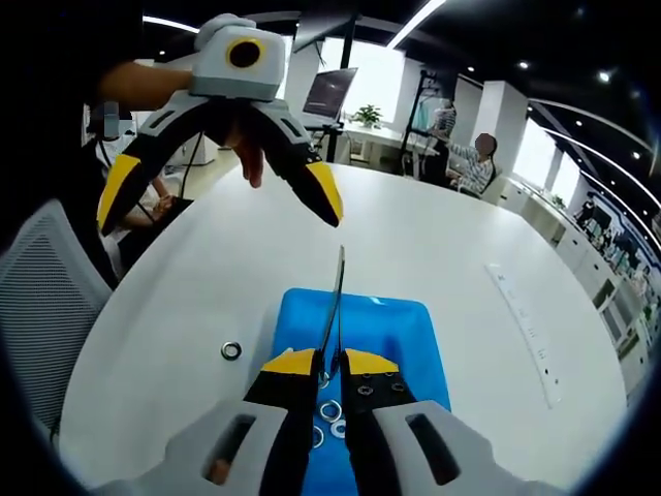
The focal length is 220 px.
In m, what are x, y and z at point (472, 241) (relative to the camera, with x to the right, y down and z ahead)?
(0.311, -0.027, 0.411)

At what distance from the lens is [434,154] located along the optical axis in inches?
76.51

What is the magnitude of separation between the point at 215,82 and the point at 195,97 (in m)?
0.02

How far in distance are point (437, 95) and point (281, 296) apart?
1889 millimetres

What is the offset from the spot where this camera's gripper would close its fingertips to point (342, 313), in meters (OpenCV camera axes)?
(0.005, -0.010, 0.057)

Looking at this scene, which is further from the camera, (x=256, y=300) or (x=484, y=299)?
(x=484, y=299)

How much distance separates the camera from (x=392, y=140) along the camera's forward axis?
1831 mm

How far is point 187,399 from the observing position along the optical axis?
0.391 feet

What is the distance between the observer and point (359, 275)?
276mm

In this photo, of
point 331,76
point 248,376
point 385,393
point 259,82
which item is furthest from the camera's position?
point 331,76

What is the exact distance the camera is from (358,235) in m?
0.35

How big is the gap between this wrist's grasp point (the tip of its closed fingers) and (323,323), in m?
0.07

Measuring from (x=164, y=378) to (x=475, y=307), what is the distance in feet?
1.23

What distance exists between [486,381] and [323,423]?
17.9cm

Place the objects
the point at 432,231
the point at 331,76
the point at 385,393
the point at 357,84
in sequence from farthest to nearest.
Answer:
the point at 357,84 → the point at 331,76 → the point at 432,231 → the point at 385,393

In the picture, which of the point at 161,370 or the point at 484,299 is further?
the point at 484,299

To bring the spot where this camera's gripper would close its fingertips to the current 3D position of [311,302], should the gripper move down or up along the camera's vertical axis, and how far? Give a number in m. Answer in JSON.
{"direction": "up", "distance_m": 0.022}

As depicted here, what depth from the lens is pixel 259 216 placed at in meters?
0.35

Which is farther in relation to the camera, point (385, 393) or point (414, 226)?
point (414, 226)

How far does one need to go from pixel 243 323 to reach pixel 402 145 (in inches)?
75.57

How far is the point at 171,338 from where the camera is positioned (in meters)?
0.16

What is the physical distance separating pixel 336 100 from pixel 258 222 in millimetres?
619

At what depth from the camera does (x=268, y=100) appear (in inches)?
5.79

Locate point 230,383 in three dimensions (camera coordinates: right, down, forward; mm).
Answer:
(-83, 108, 143)

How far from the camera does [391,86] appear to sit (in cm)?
301.3

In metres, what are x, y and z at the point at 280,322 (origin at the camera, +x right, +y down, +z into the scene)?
(-0.037, 0.050, 0.149)

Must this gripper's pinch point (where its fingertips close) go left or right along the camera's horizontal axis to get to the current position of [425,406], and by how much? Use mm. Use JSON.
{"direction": "right", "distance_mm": 27}
